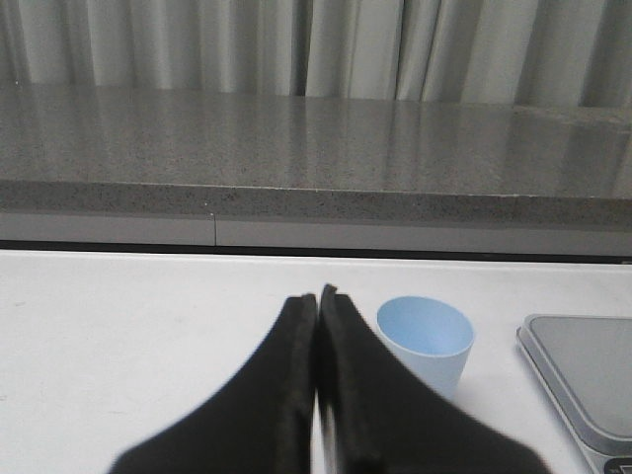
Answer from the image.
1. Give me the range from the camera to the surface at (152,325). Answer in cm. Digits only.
49.4
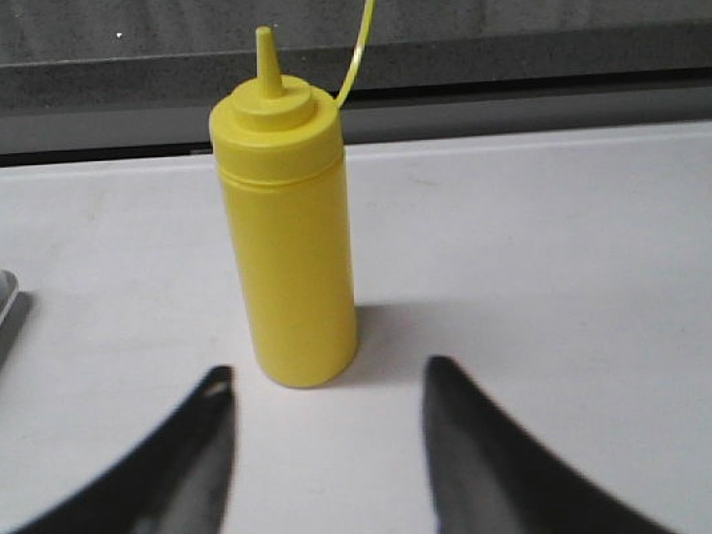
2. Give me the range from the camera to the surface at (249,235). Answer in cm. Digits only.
30.6
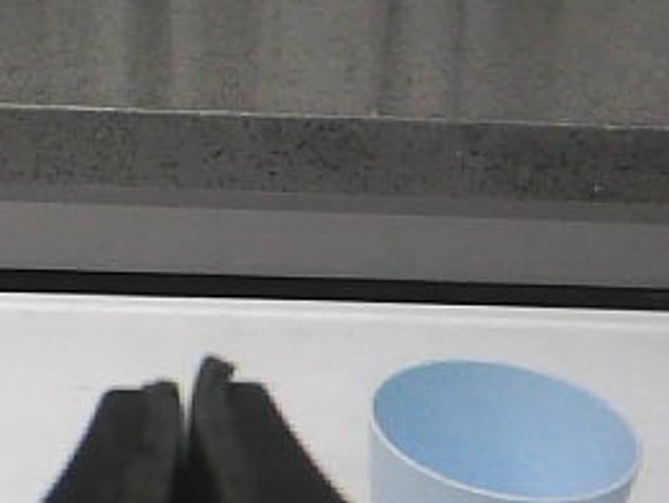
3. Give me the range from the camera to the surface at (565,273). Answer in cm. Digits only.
64.8
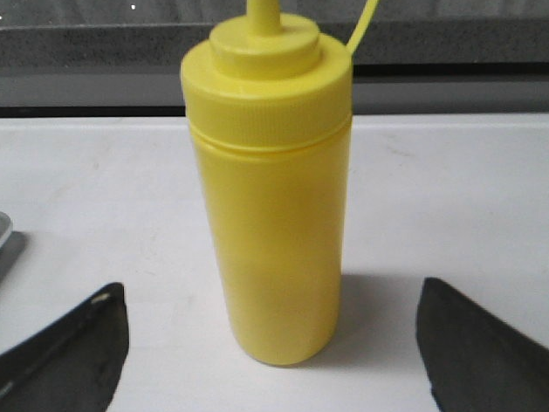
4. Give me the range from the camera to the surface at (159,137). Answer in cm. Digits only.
41.6
